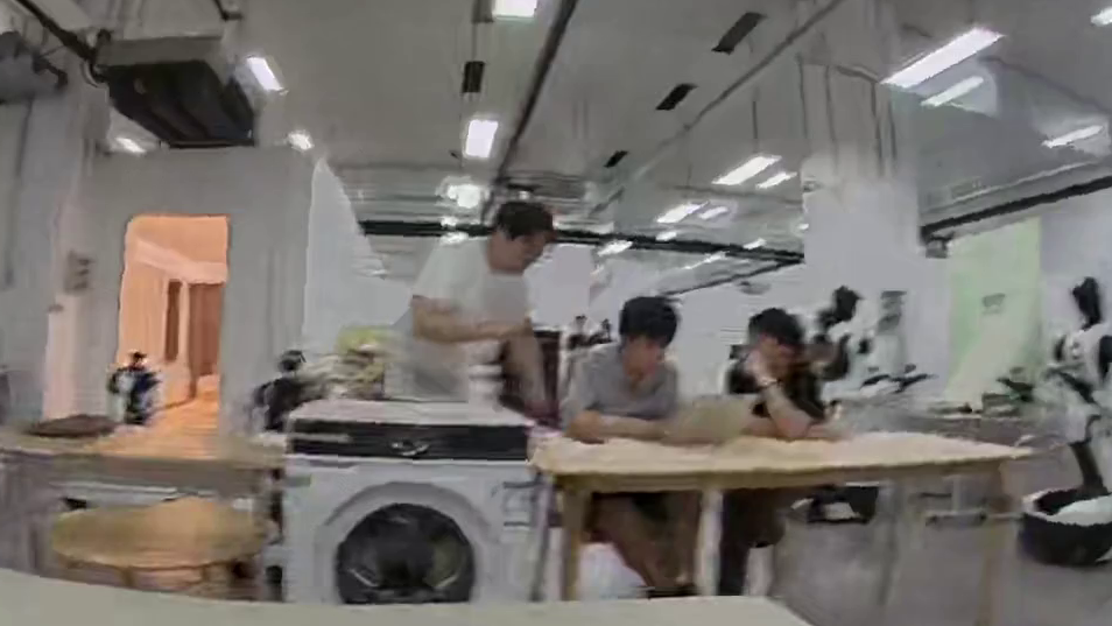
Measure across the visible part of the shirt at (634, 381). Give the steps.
Physical size ~ 41.0 cm
Edge pixels: (567, 383), (676, 381)
Size in pixels = sqrt((676 - 567)**2 + (383 - 381)**2) = 109 px
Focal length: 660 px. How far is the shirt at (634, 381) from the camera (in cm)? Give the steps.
Depth = focal length * physical size / size in pixels = 660 * 41.0 / 109 = 248.3 cm
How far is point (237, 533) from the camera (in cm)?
193.9
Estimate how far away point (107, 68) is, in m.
4.655
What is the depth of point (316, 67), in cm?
868.1
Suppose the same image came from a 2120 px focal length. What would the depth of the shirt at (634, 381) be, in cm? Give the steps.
Depth = focal length * physical size / size in pixels = 2120 * 41.0 / 109 = 797.4 cm
